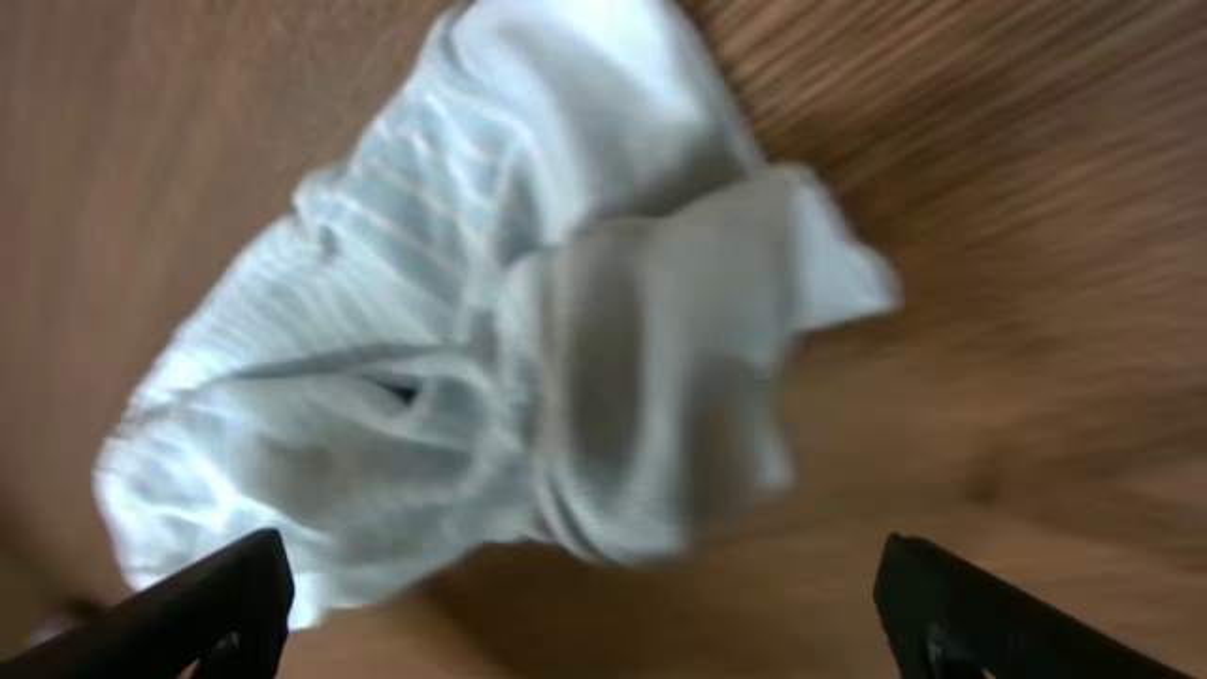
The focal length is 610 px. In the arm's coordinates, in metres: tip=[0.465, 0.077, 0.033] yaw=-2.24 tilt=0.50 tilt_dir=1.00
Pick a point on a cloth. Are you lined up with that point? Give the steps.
Cloth: pixel (466, 368)
Going straight down, the gripper lands at: (694, 424)
Gap right in the picture ≈ -0.054 m
Gap up in the picture ≈ 0.002 m
Picture right, in the arm's axes = (cos(yaw), sin(yaw)) = (cos(-2.24), sin(-2.24)) = (-0.620, -0.784)
Picture up, in the arm's axes = (-sin(yaw), cos(yaw)) = (0.784, -0.620)
Move = gap right × picture right + gap up × picture up = -0.054 × (-0.620, -0.784) + 0.002 × (0.784, -0.620) = (0.035, 0.041) m
New position = tip + move = (0.465, 0.077) + (0.035, 0.041) = (0.500, 0.118) m
Distance to move = √(0.035² + 0.041²) = 0.054 m
Lined up (within 0.02 m)? 0.054 ≥ 0.02, so no
